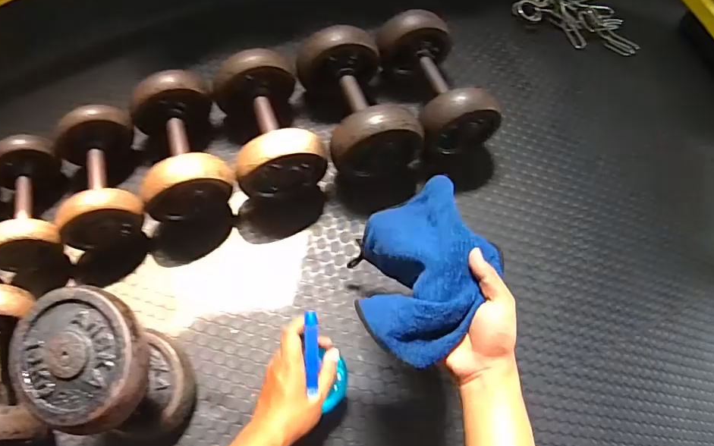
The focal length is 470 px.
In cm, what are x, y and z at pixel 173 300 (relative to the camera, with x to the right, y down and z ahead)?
(-28.3, 12.1, 68.1)

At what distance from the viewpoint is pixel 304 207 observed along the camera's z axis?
0.73m

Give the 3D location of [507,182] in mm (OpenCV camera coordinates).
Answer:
(270, -74, 804)

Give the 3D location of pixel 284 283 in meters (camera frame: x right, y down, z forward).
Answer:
(-0.110, 0.092, 0.703)

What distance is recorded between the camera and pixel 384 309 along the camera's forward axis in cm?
45.2

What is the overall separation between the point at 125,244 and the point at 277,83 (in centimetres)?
36.5

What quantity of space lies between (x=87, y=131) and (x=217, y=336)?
39.6cm

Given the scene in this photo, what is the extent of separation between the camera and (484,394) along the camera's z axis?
0.41 metres

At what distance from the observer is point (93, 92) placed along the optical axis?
0.91 meters

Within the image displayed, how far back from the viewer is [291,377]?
0.49 meters

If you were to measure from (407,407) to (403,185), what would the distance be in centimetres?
35.2

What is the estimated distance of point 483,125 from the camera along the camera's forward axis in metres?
0.73

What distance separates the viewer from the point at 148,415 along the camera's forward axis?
1.798ft

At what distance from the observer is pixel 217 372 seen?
2.083 feet

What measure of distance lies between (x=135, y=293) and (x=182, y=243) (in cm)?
11.2

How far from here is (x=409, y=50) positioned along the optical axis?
0.79 m
